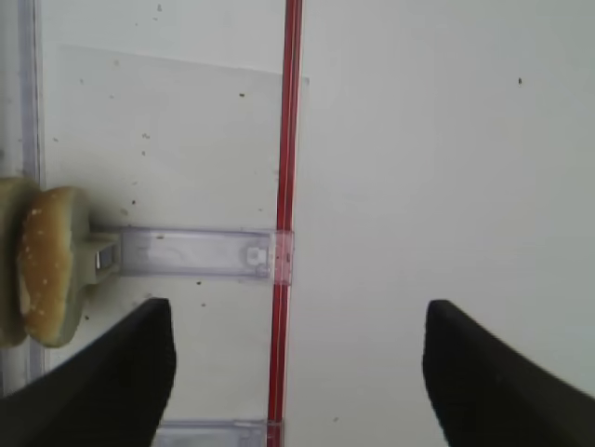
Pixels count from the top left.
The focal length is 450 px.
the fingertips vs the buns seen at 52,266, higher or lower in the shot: lower
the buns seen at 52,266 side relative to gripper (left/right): left
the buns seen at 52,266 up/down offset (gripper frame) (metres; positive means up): -0.033
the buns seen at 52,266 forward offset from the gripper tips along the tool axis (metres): 0.099
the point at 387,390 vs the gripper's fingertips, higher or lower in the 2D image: lower
